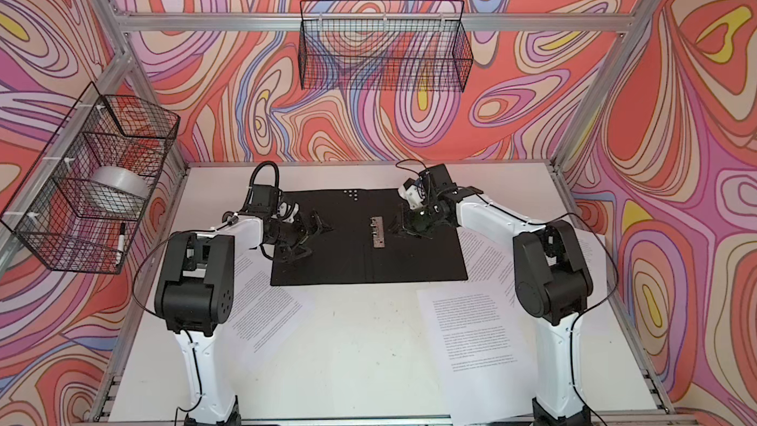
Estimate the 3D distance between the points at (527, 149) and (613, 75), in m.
0.31
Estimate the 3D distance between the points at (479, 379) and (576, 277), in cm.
39.0
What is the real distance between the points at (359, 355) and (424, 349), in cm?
14.5
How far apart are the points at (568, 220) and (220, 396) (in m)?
0.98
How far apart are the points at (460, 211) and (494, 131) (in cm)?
56.1
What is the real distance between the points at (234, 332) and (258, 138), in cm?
57.8
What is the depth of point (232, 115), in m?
1.15
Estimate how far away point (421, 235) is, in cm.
93.3
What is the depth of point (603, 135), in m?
1.07
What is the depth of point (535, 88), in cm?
110.0
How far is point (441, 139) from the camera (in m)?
1.23
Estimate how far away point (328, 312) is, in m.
0.92
